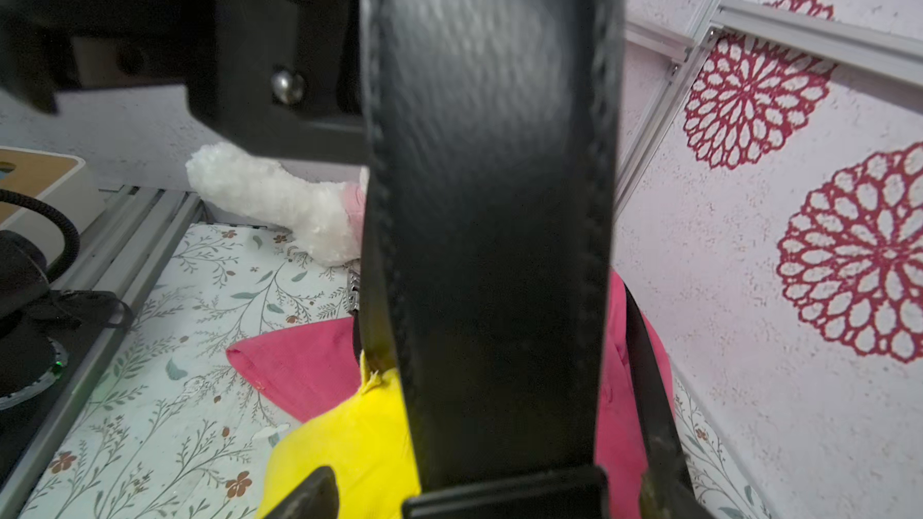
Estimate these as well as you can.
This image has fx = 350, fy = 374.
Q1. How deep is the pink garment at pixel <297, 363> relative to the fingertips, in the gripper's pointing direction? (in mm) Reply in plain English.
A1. Looks like 238 millimetres.

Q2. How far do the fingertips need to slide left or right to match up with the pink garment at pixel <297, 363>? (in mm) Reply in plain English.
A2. Roughly 213 millimetres to the left for the pink garment at pixel <297, 363>.

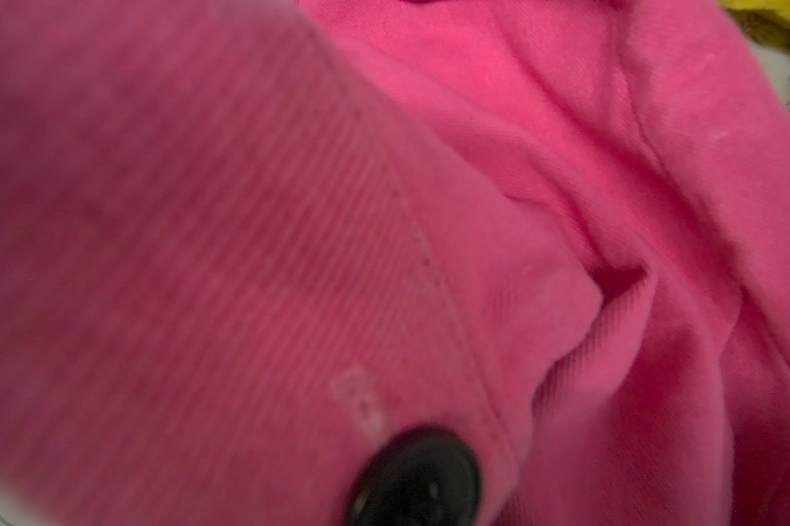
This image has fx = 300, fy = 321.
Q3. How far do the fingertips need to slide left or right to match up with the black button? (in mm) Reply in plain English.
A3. Roughly 4 millimetres to the right for the black button.

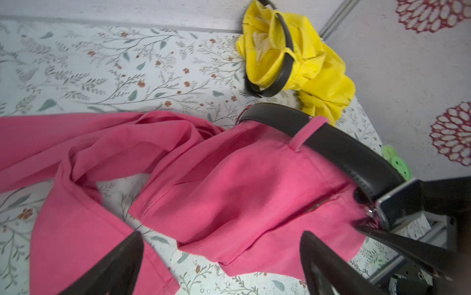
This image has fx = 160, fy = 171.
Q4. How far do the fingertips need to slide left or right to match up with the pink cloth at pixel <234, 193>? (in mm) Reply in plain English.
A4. Roughly 13 millimetres to the right for the pink cloth.

